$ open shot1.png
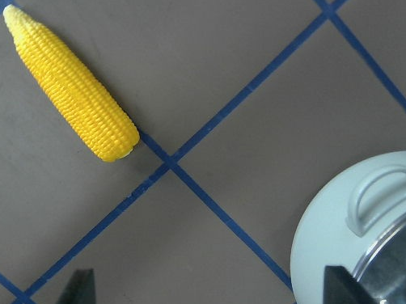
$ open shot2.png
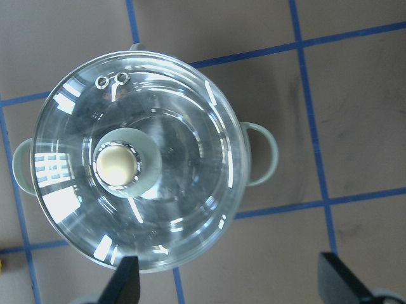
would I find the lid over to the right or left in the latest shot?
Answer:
left
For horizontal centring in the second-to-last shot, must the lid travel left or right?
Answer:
left
